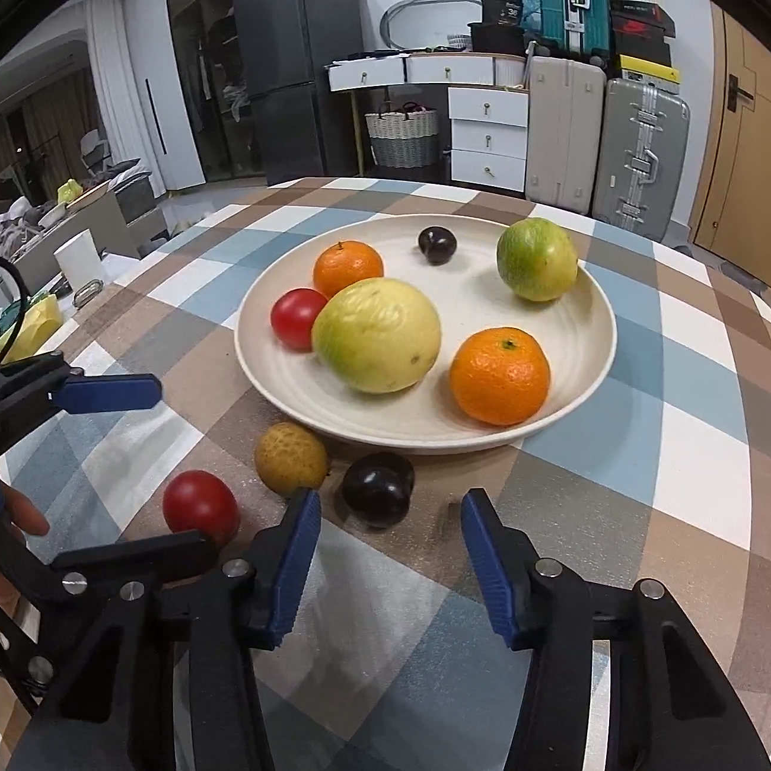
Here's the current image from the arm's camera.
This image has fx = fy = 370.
To keep a tool well away from the red tomato at <200, 506>, on which side of the dark plum should it wait, right or left in the image? Answer: right
Would it be false to say the red tomato at <200, 506> is to the right of the dark plum from the camera's view? Answer: yes
